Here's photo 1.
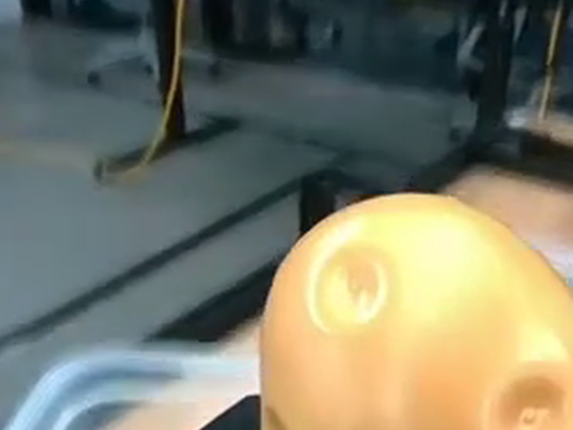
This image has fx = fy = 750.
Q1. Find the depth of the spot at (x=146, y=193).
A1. 2.74 m

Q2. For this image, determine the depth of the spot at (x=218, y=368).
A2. 0.31 m

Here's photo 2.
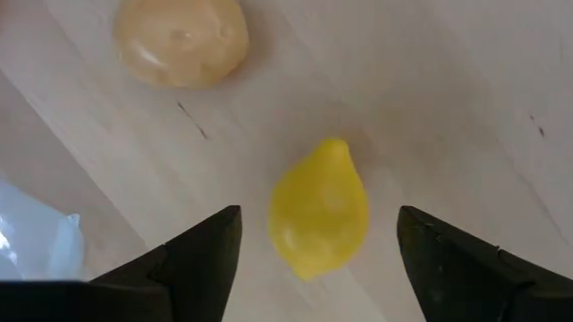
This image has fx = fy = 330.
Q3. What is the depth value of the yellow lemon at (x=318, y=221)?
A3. 0.12 m

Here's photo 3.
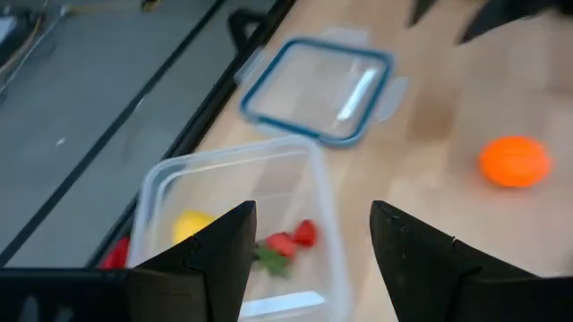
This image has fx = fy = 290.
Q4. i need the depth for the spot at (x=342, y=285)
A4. 0.20 m

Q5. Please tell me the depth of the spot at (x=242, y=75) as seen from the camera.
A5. 0.42 m

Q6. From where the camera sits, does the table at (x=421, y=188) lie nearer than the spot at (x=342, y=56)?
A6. yes

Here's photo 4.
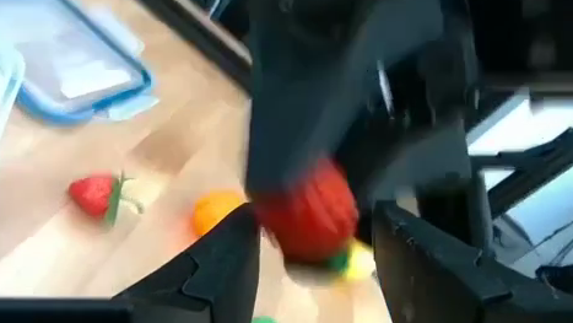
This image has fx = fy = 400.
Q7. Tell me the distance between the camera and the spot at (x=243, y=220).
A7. 0.09 m

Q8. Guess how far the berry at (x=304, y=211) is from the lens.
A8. 0.09 m

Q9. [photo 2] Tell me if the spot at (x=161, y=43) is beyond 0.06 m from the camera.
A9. yes

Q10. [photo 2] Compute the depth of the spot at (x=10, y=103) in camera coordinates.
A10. 0.18 m

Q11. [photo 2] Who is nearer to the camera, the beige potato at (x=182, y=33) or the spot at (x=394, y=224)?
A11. the beige potato at (x=182, y=33)

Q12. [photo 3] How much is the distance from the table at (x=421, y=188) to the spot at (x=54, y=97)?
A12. 2.43 m

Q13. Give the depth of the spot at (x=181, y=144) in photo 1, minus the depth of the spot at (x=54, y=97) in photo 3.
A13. 1.25 m

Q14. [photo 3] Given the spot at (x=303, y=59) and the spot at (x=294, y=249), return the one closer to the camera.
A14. the spot at (x=294, y=249)

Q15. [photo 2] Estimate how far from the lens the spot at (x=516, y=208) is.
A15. 0.14 m

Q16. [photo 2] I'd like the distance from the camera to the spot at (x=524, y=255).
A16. 0.15 m

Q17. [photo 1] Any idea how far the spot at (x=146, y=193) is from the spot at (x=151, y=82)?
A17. 1.27 m

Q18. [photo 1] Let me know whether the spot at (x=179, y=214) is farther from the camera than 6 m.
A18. no

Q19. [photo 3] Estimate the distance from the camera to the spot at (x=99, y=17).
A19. 2.43 m

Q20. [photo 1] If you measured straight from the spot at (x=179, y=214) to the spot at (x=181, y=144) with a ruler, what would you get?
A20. 0.67 m

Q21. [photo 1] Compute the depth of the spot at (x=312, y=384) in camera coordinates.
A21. 0.08 m

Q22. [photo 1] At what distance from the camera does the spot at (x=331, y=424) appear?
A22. 0.07 m

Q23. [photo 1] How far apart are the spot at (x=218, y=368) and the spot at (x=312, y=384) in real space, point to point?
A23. 0.24 m

